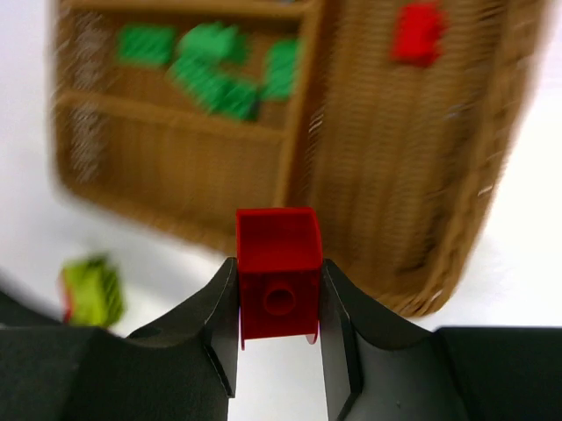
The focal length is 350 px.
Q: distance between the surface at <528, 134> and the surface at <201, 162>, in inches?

I'd say 10.6 inches.

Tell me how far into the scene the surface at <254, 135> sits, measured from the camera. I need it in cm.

25.2 centimetres.

